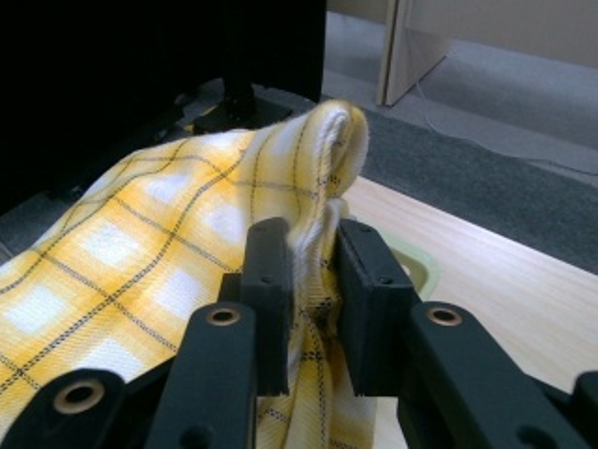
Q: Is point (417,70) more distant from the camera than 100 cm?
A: yep
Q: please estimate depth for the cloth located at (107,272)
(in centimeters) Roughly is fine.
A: Its depth is about 12 cm.
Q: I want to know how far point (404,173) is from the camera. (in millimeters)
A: Its depth is about 1467 mm.
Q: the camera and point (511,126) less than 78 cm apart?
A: nope
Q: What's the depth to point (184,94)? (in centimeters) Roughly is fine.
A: Roughly 163 cm.
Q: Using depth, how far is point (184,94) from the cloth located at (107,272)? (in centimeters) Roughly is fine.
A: Close to 166 cm.
